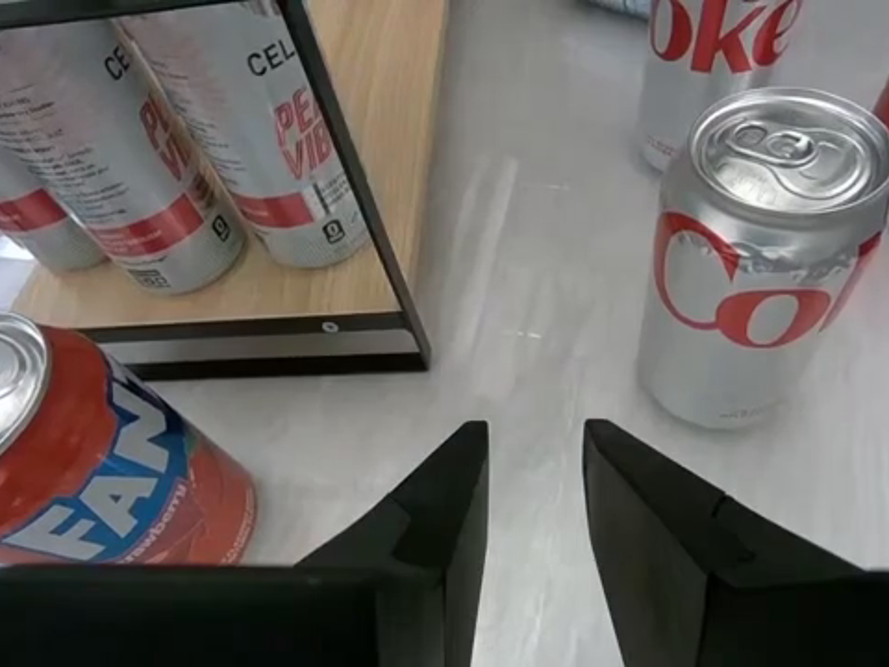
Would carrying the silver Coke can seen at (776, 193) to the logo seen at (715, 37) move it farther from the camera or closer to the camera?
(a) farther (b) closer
a
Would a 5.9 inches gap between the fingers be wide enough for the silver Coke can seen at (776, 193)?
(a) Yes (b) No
a
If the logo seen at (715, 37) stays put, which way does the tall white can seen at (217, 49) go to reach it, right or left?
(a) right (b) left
a
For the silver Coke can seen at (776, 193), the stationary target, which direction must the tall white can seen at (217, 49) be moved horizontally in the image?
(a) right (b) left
a
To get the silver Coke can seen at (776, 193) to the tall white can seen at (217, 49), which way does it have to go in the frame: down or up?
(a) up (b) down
a
